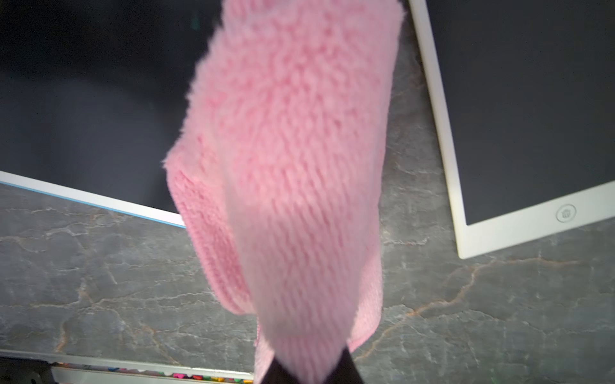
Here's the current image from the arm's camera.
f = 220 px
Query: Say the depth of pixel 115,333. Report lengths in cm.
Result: 22.5 cm
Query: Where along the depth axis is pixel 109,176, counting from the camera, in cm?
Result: 18.0 cm
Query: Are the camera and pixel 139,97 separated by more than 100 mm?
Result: Yes
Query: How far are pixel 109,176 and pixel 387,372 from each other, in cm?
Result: 30.6 cm
